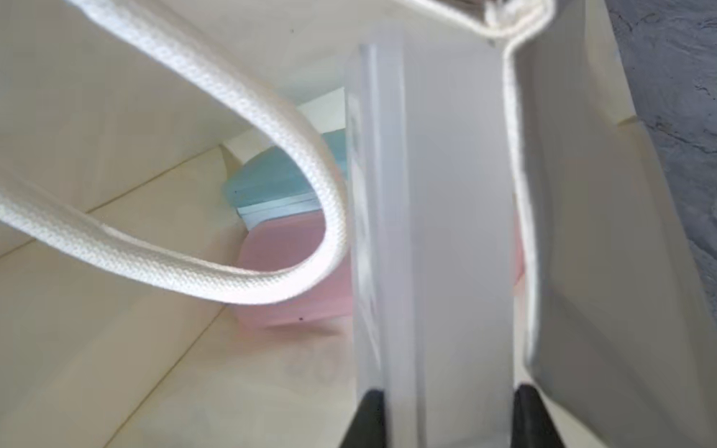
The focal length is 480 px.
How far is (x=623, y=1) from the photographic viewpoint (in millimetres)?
426

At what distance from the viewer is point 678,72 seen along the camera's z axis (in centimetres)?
37.1

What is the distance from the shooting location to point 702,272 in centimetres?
31.4

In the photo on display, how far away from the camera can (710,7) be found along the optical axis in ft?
1.243

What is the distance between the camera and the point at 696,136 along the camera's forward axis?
34.5cm

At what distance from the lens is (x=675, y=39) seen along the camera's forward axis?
384 millimetres

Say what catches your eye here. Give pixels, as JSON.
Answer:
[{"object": "frosted case", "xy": [439, 207]}]

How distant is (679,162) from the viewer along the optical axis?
34.5 cm
